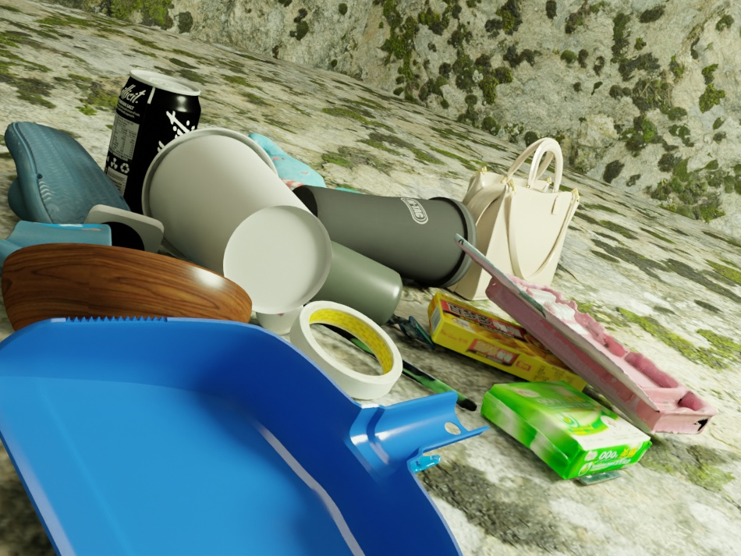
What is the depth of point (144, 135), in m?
0.689
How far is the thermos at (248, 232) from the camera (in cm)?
60.2
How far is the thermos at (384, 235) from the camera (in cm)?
77.5
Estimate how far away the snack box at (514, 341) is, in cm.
69.3
